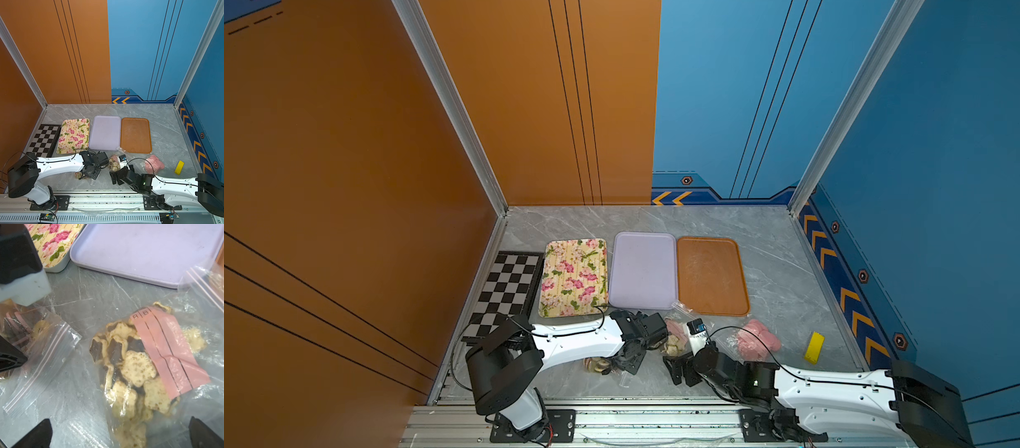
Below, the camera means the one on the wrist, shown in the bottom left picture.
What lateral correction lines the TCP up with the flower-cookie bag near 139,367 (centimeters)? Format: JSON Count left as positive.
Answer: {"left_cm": -1.6}
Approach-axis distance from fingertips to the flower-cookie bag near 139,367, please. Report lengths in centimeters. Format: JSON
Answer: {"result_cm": 4.2}
